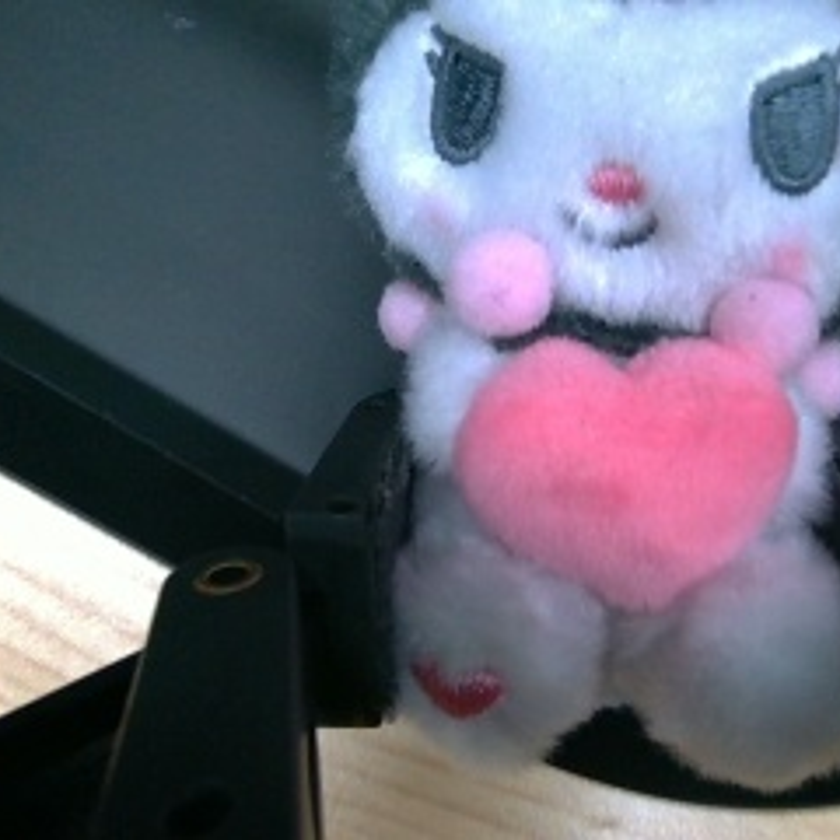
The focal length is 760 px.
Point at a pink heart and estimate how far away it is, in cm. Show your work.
Location: (621, 463)
Endpoints: (490, 380), (760, 520)
Span in the image = √((760 − 490)² + (520 − 380)²) = 304 px
True span ≈ 2.5 cm
Distance = focal length × true span / span in the image = 760 × 2.5 / 304 = 6.2 cm
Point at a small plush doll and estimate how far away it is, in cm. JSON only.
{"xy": [656, 169], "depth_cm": 6.0}
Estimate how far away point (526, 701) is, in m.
0.067
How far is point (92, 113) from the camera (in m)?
0.114
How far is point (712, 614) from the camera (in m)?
0.065
